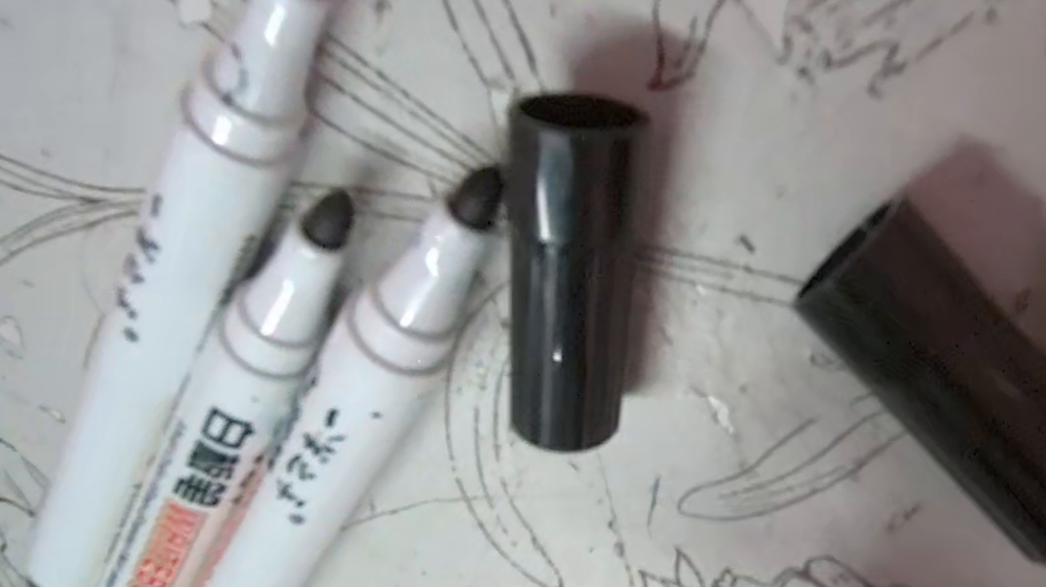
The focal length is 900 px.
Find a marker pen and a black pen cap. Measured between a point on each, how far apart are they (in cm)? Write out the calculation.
Marker pen: pixel (243, 109), depth ≈ 9.6 cm
Black pen cap: pixel (985, 402), depth ≈ 8.1 cm
Gap across the image ≈ 8.0 cm
Depth gap = 9.6 − 8.1 = 1.5 cm
Straight-line distance = √(gap across the image² + depth gap²) = √(8.0² + 1.5²) = 8.1 cm
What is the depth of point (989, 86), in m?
0.08
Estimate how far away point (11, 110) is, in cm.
12.5
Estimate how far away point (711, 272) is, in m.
0.10
